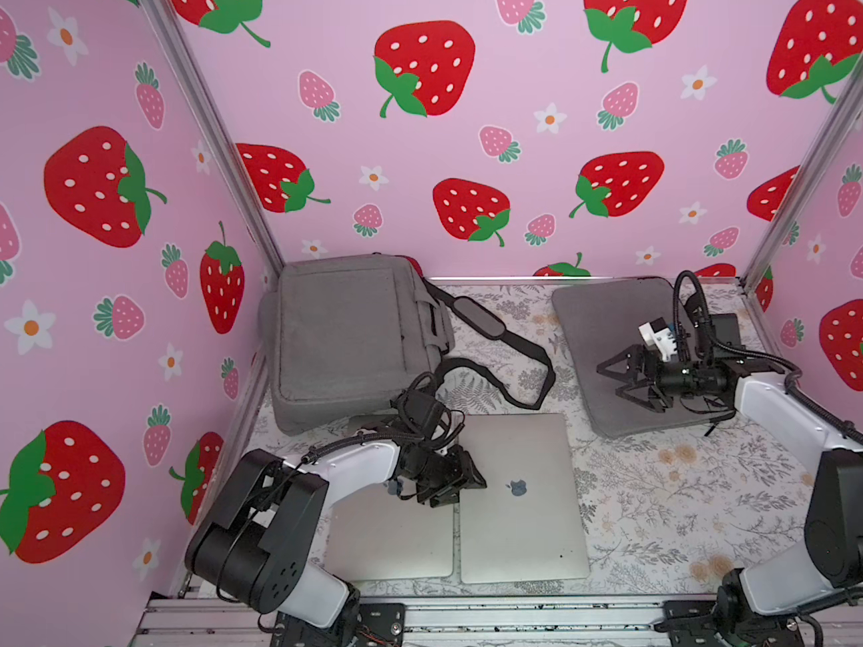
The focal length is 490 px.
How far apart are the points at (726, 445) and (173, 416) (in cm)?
101.7
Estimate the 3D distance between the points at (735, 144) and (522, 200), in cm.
45.0
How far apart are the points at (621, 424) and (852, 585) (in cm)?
50.2
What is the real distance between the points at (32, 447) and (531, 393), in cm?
77.8
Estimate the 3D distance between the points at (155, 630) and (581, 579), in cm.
68.6
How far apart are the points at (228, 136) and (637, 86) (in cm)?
79.6
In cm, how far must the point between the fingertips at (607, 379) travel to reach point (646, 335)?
10.4
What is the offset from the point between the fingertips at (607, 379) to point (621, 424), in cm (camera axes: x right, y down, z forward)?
4.9, 9.8, 9.4
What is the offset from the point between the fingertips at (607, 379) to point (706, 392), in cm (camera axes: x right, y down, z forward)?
10.5, 0.1, -16.1
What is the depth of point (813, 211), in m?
1.07
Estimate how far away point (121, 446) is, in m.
0.70
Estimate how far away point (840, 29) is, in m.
0.83
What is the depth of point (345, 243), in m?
1.19
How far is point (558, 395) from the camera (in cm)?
103.4
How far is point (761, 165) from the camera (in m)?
1.03
